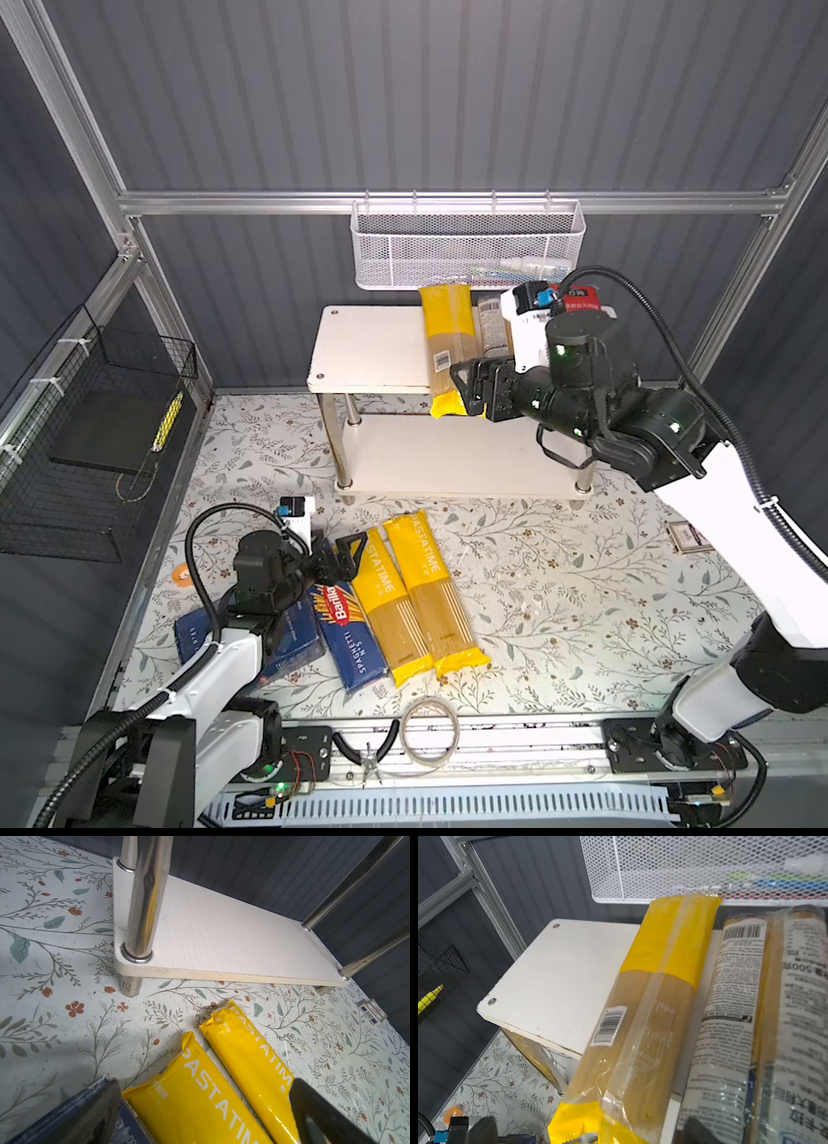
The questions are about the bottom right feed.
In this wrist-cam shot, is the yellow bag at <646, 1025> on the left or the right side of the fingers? Right
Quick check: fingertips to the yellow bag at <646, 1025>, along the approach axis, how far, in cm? About 9.8 centimeters
